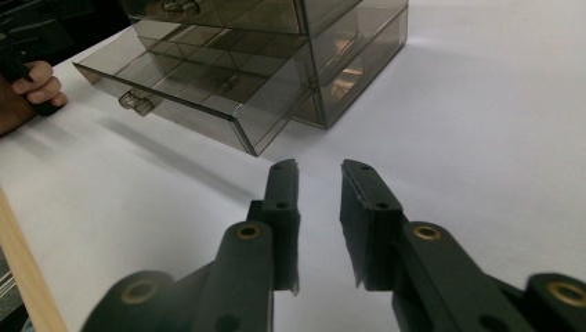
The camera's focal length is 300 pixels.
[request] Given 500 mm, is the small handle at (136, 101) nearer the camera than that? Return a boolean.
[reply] True
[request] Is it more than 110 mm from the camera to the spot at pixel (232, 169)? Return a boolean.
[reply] True
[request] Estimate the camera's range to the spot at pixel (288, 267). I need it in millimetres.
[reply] 76
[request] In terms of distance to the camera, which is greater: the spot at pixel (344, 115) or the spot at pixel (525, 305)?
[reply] spot at pixel (344, 115)
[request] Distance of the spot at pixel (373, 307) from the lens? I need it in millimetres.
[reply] 135
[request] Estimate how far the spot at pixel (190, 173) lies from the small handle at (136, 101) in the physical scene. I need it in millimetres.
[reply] 64
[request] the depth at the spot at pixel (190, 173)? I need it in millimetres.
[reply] 226
